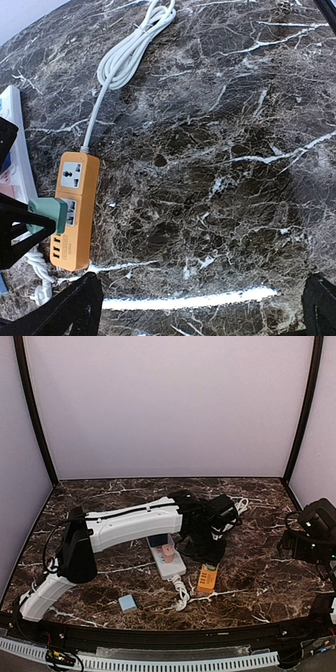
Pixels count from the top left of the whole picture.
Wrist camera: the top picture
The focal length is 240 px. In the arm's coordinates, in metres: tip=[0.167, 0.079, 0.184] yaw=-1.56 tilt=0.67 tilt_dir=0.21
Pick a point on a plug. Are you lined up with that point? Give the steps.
Plug: pixel (47, 208)
Spot straight below the gripper: (228, 245)
Error right in the picture ≈ -0.196 m
Error up in the picture ≈ 0.037 m
Picture right, in the arm's axes = (cos(yaw), sin(yaw)) = (cos(-1.56), sin(-1.56)) = (0.011, -1.000)
Picture up, in the arm's axes = (-sin(yaw), cos(yaw)) = (1.000, 0.011)
Move = error right · picture right + error up · picture up = -0.196 · (0.011, -1.000) + 0.037 · (1.000, 0.011) = (0.035, 0.196) m
New position = tip + move = (0.167, 0.079) + (0.035, 0.196) = (0.202, 0.275) m
Distance to move = √(0.035² + 0.196²) = 0.199 m
Lined up (within 0.02 m)? 0.199 ≥ 0.02, so no
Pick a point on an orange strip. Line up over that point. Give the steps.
Orange strip: pixel (79, 201)
Spot straight below the gripper: (228, 245)
Error right in the picture ≈ -0.183 m
Error up in the picture ≈ 0.049 m
Picture right, in the arm's axes = (cos(yaw), sin(yaw)) = (cos(-1.56), sin(-1.56)) = (0.011, -1.000)
Picture up, in the arm's axes = (-sin(yaw), cos(yaw)) = (1.000, 0.011)
Move = error right · picture right + error up · picture up = -0.183 · (0.011, -1.000) + 0.049 · (1.000, 0.011) = (0.047, 0.184) m
New position = tip + move = (0.167, 0.079) + (0.047, 0.184) = (0.214, 0.263) m
Distance to move = √(0.047² + 0.184²) = 0.190 m
Already lined up (within 0.02 m)? 0.190 ≥ 0.02, so no
